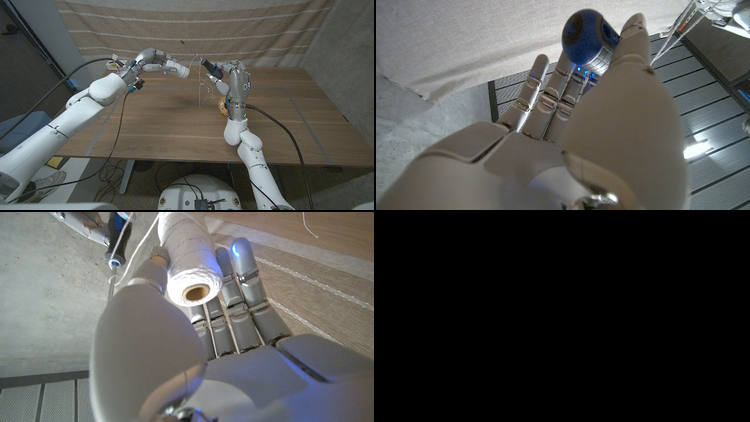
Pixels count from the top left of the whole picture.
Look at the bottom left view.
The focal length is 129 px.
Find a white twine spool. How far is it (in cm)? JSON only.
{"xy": [190, 262], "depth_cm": 10.4}
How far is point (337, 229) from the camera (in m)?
0.33
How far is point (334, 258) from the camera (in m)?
0.38
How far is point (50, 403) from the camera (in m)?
0.87
